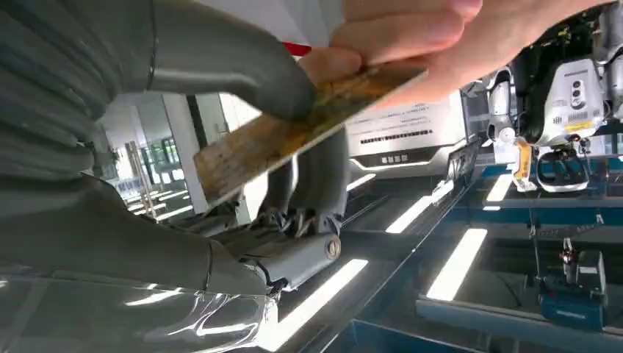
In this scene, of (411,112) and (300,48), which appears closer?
(300,48)

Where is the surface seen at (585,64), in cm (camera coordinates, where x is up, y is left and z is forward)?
(52.4, -125.3, 144.1)

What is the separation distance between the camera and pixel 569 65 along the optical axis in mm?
1451

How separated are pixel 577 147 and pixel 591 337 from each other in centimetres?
104.2

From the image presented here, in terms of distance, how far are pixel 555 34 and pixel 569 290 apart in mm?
1312

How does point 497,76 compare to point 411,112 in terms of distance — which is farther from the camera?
point 411,112

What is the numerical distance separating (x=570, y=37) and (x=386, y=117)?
19.969ft

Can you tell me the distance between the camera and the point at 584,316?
1604 mm

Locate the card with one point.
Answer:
(294,135)

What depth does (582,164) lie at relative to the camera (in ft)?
5.305

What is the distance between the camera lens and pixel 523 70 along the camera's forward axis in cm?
159.3

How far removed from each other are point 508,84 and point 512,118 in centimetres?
17.4

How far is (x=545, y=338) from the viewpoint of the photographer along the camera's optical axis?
184.6cm

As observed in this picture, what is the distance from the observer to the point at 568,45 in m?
1.505

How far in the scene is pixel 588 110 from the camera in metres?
1.469

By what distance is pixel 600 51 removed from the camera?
60.89 inches

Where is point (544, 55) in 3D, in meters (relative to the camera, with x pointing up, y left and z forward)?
(0.604, -1.139, 1.540)
